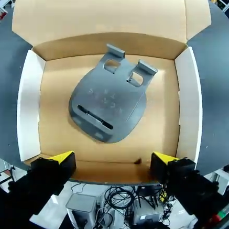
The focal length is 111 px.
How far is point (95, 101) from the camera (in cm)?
10.5
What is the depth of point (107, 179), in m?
0.092
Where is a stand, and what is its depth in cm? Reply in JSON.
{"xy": [110, 103], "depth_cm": 10.5}
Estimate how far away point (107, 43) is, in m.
0.105
